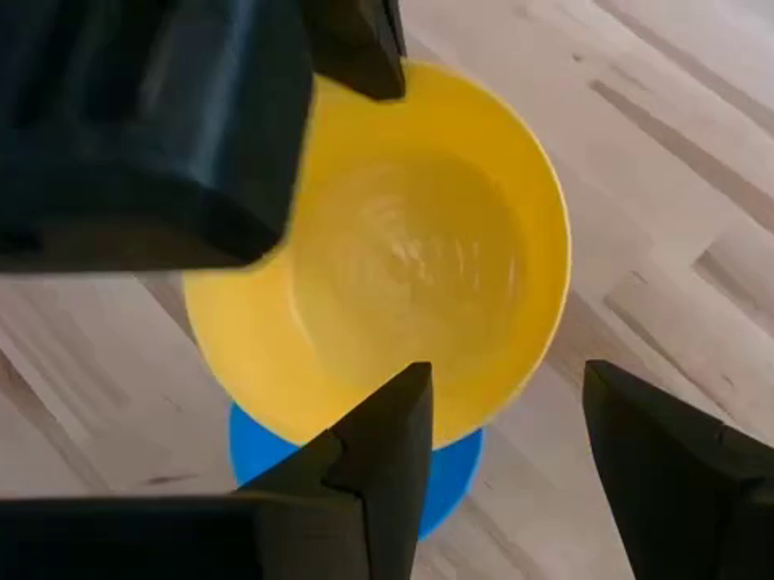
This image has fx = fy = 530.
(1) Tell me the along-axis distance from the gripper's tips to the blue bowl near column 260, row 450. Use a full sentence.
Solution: The blue bowl near column 260, row 450 lies ahead of the gripper tips, along the gripper axis, by 115 mm.
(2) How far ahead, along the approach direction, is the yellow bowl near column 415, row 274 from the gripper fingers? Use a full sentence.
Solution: For the fingertips to be even with the yellow bowl near column 415, row 274, the arm must advance 84 mm.
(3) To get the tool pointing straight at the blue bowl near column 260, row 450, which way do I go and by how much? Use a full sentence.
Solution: To aim the arm at the blue bowl near column 260, row 450, jog it 111 mm left and 106 mm down.
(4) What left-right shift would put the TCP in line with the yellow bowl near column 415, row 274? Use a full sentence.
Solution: The off-center distance of the yellow bowl near column 415, row 274 from the gripper centerline is 29 mm left.
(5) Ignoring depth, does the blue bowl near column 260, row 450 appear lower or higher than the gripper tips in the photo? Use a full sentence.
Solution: In the photo, the blue bowl near column 260, row 450 appears lower than the gripper tips.
